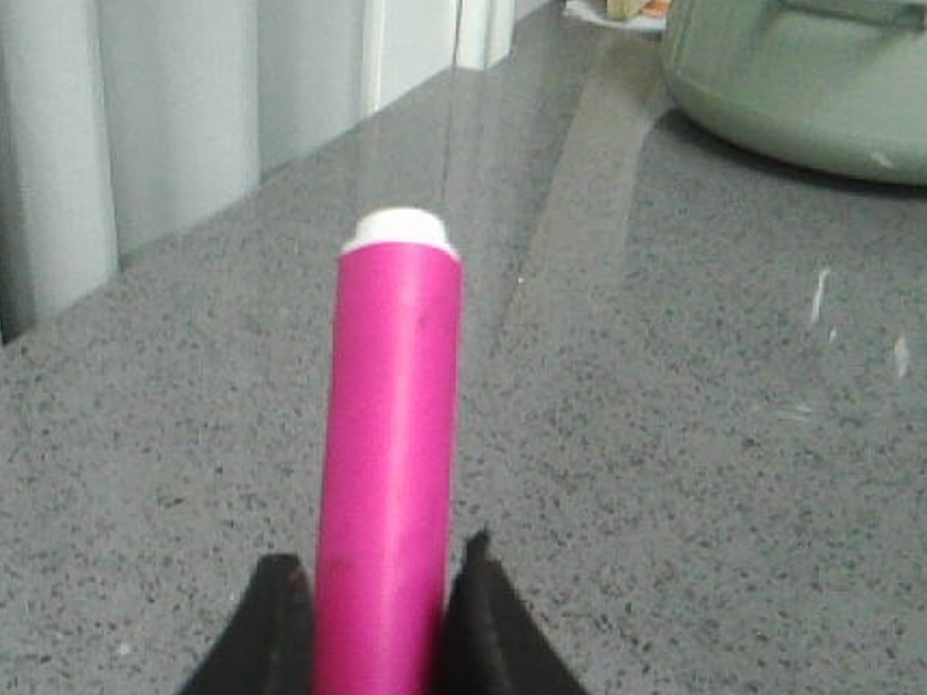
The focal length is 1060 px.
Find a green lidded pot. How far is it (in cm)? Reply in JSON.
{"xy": [869, 42], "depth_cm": 51.3}
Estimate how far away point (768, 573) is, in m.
0.322
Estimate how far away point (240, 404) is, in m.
0.378
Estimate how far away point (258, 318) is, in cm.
42.9
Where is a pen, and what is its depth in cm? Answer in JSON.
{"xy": [385, 570], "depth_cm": 10.8}
